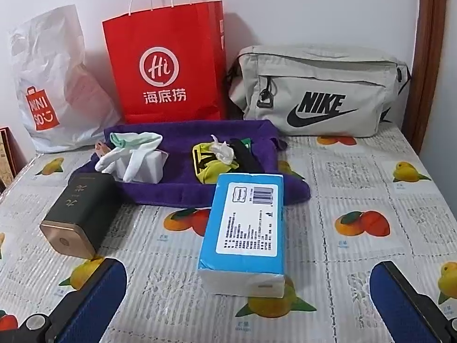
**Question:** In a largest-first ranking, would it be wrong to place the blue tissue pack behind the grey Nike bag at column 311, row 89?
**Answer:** no

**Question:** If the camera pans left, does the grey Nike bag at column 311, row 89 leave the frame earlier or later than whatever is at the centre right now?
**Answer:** earlier

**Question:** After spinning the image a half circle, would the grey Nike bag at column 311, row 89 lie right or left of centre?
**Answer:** left

